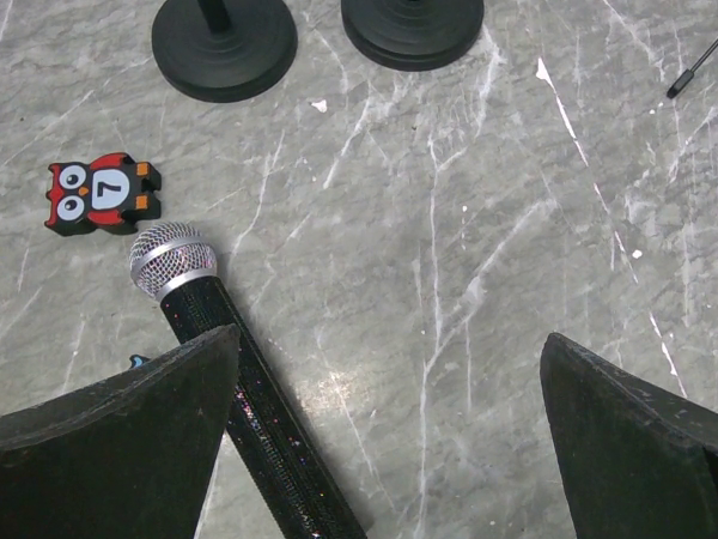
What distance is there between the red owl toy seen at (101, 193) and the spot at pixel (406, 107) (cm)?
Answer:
22.5 centimeters
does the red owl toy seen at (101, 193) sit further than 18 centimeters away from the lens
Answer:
Yes
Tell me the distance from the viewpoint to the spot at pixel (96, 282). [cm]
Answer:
37.0 centimeters
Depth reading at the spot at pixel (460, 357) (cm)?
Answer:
33.9 centimeters
